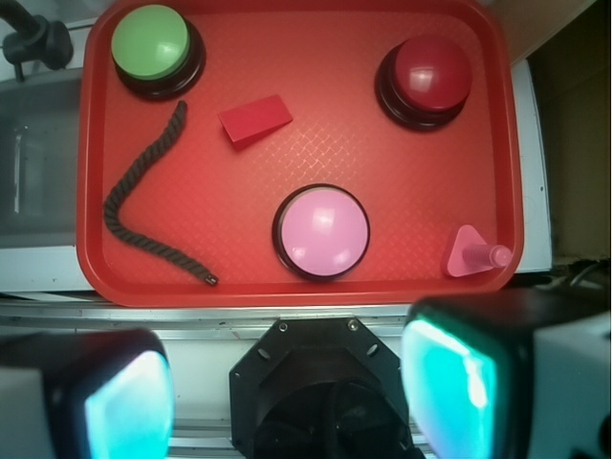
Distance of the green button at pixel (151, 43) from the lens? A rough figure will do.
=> 26 centimeters
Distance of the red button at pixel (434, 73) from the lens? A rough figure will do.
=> 27 centimeters
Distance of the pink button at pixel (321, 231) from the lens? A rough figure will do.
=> 26 centimeters
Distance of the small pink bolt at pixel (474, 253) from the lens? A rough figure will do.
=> 27 centimeters
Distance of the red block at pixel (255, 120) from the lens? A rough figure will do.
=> 28 centimeters
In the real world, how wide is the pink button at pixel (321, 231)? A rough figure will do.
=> 8 centimeters
